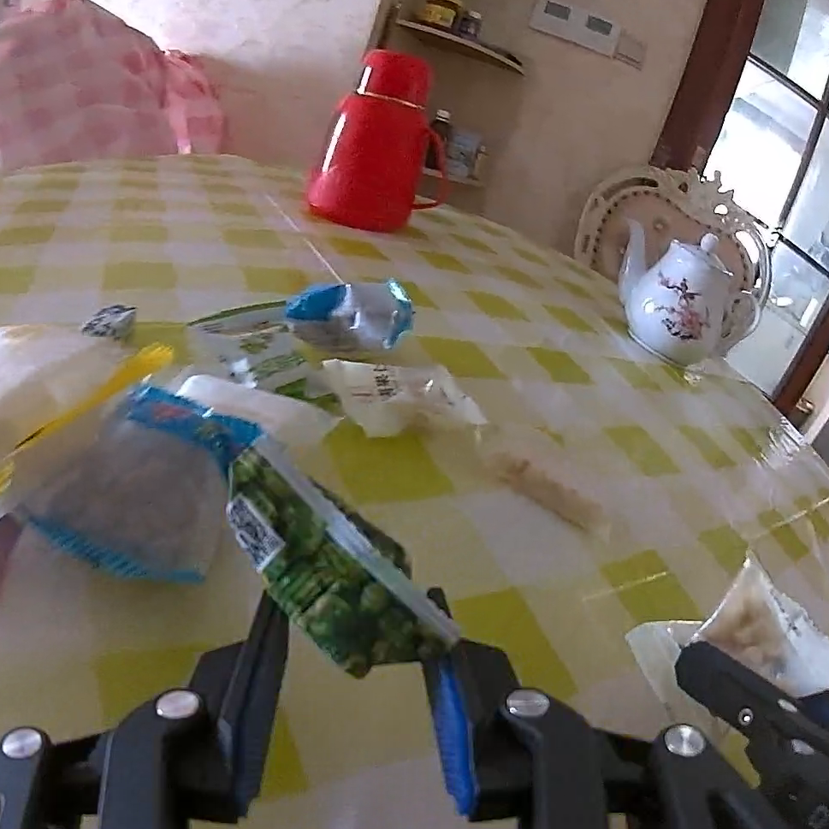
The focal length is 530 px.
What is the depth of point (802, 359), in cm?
125.3
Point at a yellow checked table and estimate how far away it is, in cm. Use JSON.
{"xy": [358, 826], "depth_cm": 13.0}
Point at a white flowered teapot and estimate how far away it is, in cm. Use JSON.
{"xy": [683, 298], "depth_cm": 49.7}
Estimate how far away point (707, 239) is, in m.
0.482
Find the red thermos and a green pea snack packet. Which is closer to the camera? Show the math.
Red thermos: pixel (376, 143), depth ≈ 53.5 cm
Green pea snack packet: pixel (332, 562), depth ≈ 10.0 cm
Depths: 10.0 < 53.5
Closer: green pea snack packet
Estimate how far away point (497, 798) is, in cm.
6.2
